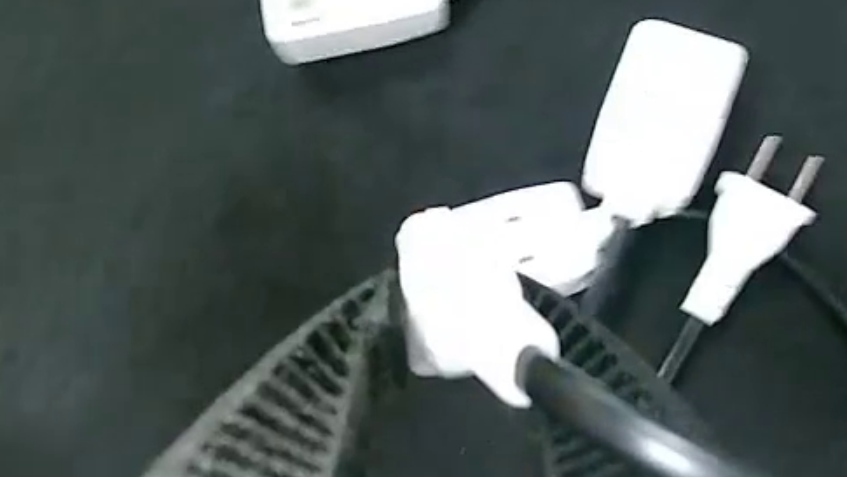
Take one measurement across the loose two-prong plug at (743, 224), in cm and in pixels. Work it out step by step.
True size ≈ 2.0 cm
Edges: (718, 201), (774, 254)
Size in pixels = √((774 - 718)² + (254 - 201)²) = 77 px
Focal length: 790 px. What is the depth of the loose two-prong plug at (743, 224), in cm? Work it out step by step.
Depth = focal length · true size / size in pixels = 790 · 2.0 / 77 = 20.5 cm
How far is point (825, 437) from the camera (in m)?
0.212
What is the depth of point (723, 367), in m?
0.215
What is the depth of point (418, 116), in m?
0.228
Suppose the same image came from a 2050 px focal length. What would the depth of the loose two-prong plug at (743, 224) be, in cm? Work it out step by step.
Depth = focal length · true size / size in pixels = 2050 · 2.0 / 77 = 53.2 cm
